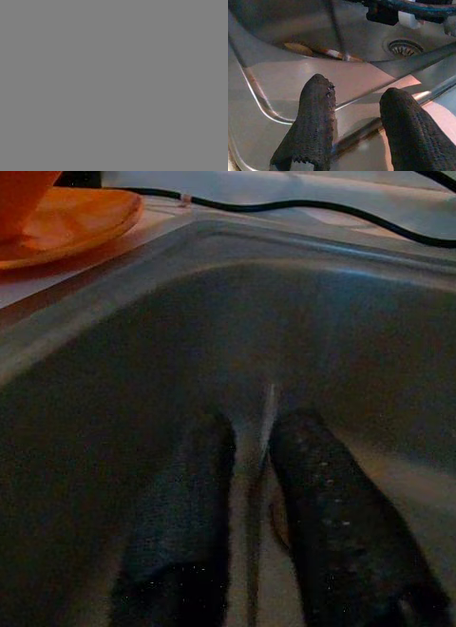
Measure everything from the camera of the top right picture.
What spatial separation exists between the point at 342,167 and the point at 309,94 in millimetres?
38

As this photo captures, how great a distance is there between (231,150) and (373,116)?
6.9cm

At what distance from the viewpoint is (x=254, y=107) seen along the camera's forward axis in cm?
11.0

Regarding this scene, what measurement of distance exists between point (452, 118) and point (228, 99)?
0.121 meters

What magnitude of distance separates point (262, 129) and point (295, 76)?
0.128 feet

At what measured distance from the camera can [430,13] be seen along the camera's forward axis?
0.114m

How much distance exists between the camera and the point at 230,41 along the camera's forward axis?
144mm

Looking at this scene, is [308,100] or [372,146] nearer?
[308,100]

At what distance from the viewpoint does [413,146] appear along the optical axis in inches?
2.68

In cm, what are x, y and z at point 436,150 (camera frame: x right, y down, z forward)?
(2.7, 1.9, 6.3)

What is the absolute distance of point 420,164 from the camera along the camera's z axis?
64 millimetres

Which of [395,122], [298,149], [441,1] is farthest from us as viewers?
[441,1]

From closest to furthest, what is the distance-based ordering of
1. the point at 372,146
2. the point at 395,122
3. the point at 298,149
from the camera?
1. the point at 298,149
2. the point at 395,122
3. the point at 372,146

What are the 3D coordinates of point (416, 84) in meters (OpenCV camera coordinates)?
(0.044, 0.000, 0.135)

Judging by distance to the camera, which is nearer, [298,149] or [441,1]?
[298,149]

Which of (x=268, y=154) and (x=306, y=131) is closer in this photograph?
(x=306, y=131)

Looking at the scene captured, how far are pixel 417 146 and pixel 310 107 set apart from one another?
0.125 feet

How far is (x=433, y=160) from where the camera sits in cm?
6.1

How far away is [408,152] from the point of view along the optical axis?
0.071 metres

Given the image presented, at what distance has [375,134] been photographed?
115 millimetres

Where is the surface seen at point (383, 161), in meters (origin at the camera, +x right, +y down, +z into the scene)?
(0.020, 0.036, 0.106)

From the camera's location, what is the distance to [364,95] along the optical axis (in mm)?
125

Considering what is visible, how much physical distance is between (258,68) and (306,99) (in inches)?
2.27
